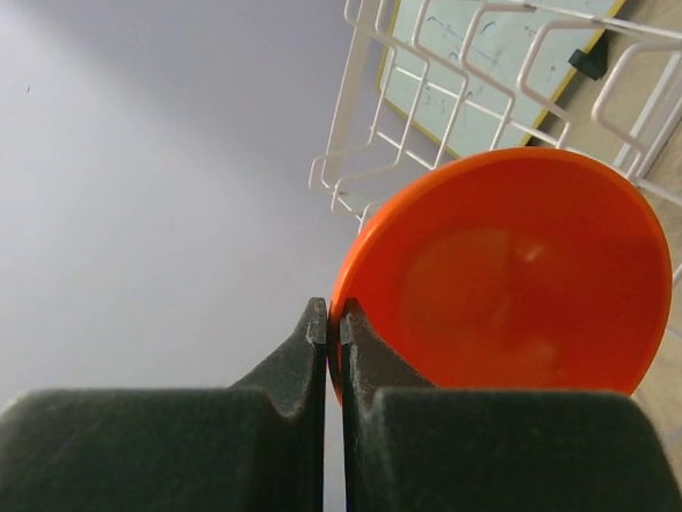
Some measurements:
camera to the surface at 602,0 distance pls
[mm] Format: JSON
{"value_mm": 375}
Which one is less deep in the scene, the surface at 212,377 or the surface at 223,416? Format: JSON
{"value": "surface at 223,416"}
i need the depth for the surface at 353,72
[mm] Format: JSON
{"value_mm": 352}
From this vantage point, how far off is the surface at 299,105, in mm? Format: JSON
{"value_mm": 636}
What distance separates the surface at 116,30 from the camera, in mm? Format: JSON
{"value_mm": 647}
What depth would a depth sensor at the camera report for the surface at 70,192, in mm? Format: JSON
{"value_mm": 668}
